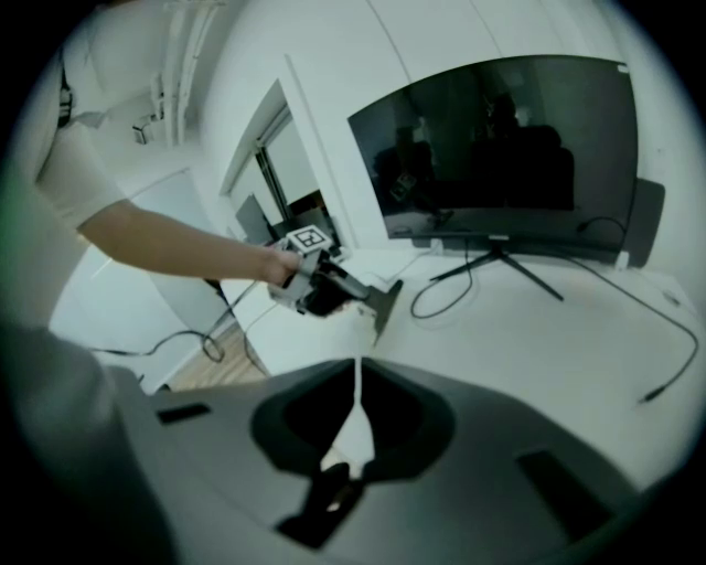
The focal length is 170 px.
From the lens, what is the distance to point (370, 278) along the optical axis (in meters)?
0.553

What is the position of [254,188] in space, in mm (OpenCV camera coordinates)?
(-1102, -961, 1500)

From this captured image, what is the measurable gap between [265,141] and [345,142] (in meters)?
1.033

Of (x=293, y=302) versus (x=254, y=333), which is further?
(x=254, y=333)

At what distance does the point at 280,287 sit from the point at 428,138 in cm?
41.8

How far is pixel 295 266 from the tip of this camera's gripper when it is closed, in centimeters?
23.0

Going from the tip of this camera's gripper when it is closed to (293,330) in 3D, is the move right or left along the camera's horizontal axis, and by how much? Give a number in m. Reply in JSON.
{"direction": "left", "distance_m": 0.176}

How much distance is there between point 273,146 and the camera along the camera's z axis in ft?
3.470

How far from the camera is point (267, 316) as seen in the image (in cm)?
57.1

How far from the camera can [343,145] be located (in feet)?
1.975

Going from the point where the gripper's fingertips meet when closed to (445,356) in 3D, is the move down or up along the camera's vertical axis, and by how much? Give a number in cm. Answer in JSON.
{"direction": "down", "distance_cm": 8.6}

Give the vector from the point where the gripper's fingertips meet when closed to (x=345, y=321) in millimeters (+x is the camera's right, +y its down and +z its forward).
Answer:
(-21, 61, 313)

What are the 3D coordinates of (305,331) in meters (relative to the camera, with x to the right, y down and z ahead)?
(-0.143, 0.149, 0.436)

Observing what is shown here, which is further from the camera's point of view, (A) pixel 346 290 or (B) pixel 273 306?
(B) pixel 273 306

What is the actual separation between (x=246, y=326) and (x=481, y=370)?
726 millimetres

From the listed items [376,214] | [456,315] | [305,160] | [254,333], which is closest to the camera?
[456,315]

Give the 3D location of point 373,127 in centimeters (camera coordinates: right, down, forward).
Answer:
(3.9, -35.2, 31.2)

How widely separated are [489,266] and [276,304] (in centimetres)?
74.1

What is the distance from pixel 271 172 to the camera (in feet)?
4.036

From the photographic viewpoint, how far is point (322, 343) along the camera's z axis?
380 mm

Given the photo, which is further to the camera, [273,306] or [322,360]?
[273,306]

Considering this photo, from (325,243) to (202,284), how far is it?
8.769ft

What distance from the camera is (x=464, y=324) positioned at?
0.948ft

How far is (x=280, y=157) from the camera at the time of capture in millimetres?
1086

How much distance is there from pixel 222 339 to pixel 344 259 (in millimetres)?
2479

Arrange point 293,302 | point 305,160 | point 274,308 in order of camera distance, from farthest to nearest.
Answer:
point 305,160
point 274,308
point 293,302

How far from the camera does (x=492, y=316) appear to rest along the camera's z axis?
0.276 meters
